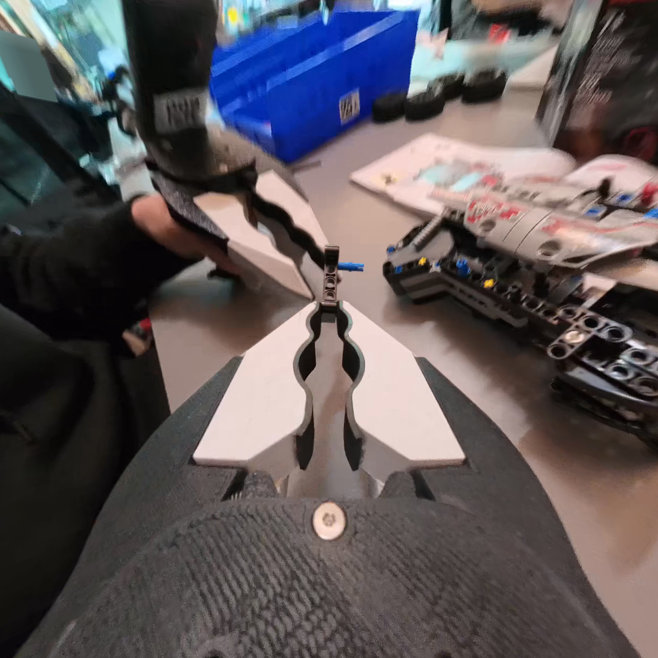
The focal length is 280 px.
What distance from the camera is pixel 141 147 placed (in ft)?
2.479

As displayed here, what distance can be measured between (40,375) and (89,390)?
0.032 meters

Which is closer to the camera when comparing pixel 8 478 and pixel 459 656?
pixel 459 656

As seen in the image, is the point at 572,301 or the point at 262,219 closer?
the point at 572,301

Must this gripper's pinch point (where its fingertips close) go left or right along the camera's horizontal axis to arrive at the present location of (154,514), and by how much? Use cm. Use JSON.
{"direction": "left", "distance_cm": 3.4}

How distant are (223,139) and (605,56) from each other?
0.303m

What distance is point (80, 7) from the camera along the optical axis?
3.367m

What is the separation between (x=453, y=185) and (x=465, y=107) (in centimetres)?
22.4

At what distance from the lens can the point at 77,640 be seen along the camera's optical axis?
38 mm

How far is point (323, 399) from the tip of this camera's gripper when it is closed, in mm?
72

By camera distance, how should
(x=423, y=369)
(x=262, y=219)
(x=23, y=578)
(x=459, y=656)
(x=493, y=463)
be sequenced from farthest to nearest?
(x=262, y=219) > (x=23, y=578) > (x=423, y=369) > (x=493, y=463) > (x=459, y=656)

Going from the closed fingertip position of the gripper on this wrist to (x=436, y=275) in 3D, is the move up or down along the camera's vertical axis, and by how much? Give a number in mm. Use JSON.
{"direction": "up", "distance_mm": 22}

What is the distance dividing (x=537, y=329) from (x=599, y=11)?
10.06 inches

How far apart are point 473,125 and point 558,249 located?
0.344m

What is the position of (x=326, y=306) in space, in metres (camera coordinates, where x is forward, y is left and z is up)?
(0.142, 0.001, 0.011)

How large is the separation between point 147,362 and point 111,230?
0.415 ft

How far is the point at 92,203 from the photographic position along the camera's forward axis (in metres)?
1.173

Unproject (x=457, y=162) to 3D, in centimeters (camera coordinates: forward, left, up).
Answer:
(31.0, -14.4, 18.7)

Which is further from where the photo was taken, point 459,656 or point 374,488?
point 374,488

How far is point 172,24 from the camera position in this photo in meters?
0.141

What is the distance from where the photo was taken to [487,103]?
15.24 inches

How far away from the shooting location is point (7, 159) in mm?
1639

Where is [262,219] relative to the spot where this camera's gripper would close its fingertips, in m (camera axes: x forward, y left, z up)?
(0.076, 0.055, 0.076)

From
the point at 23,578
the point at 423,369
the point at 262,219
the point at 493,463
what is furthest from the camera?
the point at 262,219

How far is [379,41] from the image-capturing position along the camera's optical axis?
402 mm

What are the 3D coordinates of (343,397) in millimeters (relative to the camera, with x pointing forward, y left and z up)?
(186, -10, -46)

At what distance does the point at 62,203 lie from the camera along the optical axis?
114.5 cm
